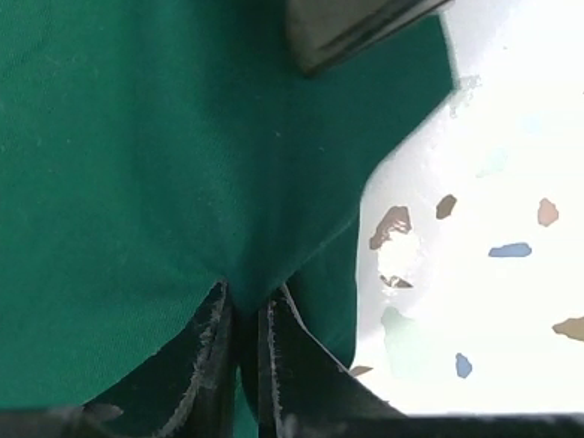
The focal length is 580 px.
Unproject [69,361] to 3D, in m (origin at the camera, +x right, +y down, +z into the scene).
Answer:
(-0.074, 0.047, 0.195)

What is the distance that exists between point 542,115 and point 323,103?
4.16 inches

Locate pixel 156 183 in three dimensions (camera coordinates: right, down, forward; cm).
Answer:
(-3.9, -1.0, 16.4)

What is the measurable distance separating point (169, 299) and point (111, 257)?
23 millimetres

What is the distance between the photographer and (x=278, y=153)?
0.147 metres

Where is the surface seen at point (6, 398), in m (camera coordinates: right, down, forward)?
(-0.098, 0.062, 0.201)

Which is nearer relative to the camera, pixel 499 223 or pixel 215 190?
pixel 215 190

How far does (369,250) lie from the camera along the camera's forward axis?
23.3 centimetres

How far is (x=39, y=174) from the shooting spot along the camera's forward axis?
18.0 centimetres

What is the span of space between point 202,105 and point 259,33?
23mm

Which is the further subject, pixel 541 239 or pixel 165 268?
pixel 541 239

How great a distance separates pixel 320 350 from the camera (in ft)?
0.321

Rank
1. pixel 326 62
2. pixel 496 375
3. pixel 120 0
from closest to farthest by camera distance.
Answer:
1. pixel 326 62
2. pixel 120 0
3. pixel 496 375

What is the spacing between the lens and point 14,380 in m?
0.199

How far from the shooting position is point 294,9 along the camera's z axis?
13.2 centimetres

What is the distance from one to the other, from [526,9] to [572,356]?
13.8 centimetres

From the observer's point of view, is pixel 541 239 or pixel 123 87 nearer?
pixel 123 87

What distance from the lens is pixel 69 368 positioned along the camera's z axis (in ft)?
0.641

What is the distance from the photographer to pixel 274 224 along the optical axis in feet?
0.481

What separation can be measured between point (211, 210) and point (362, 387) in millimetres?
78

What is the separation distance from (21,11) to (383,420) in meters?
0.173

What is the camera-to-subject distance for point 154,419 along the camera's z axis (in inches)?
2.75

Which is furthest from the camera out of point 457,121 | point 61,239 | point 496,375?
point 496,375
